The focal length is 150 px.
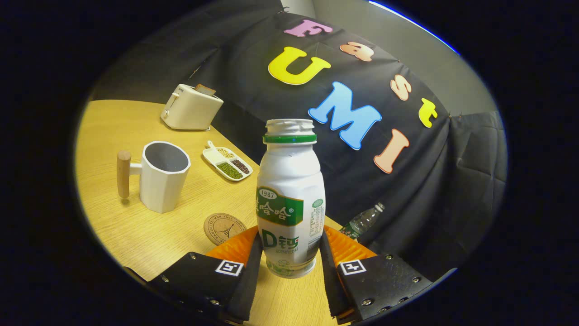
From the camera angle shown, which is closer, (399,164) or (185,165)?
(185,165)

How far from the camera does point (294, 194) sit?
0.299 ft

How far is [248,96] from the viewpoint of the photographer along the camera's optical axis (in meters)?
0.78

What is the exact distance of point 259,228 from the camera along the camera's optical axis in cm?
11.1

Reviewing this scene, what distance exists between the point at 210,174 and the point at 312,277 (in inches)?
17.43

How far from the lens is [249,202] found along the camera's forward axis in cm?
42.6

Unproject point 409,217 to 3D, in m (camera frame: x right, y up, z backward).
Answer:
(0.696, -0.338, -0.642)

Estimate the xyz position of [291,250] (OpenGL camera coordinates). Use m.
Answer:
(-0.001, -0.075, -0.102)

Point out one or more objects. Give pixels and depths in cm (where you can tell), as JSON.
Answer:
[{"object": "bottle", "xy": [290, 199], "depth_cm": 9.1}, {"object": "coaster", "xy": [225, 228], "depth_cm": 27.1}, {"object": "cup", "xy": [163, 176]}]

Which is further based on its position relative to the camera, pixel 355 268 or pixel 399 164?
pixel 399 164

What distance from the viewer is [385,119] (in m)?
0.75

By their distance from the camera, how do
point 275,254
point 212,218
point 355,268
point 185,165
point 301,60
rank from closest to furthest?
point 355,268, point 275,254, point 185,165, point 212,218, point 301,60

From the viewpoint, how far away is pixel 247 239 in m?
0.11

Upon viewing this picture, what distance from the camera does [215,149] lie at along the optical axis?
57.4 centimetres

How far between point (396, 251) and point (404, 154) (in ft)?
2.31

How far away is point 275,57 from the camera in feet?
2.33

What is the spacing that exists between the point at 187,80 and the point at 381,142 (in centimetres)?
154.5

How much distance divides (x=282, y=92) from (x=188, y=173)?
70.7 centimetres
